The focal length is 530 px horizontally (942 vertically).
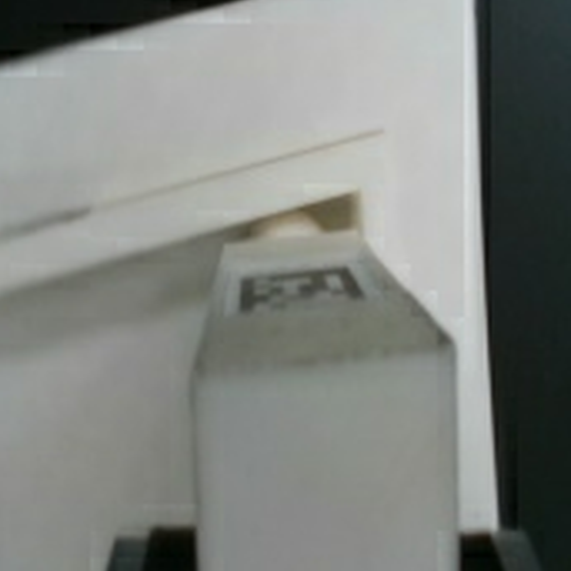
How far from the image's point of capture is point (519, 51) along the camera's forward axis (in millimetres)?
141

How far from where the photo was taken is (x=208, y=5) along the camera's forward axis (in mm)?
138

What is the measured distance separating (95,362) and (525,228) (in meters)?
0.12

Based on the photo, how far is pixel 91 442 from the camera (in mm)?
152

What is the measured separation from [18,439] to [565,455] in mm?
160

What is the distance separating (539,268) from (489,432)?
29 millimetres

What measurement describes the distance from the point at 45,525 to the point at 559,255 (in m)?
0.15

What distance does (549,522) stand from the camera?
16.1cm

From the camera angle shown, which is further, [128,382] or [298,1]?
[128,382]

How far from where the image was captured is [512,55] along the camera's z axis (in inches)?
5.55

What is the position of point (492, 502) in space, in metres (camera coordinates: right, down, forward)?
(0.061, 0.036, 0.156)

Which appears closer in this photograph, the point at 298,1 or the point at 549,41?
the point at 298,1

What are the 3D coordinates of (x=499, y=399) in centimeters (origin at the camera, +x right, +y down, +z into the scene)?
(6.2, 1.9, 15.5)

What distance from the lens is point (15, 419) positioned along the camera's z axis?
15.1 centimetres

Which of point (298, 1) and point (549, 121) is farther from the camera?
point (549, 121)

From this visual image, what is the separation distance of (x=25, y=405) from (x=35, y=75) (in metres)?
0.06

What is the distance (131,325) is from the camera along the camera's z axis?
0.483 feet

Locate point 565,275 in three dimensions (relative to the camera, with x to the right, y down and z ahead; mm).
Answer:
(79, -2, 150)

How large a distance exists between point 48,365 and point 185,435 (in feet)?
0.13

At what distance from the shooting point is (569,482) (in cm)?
15.9

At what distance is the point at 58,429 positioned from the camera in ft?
0.50
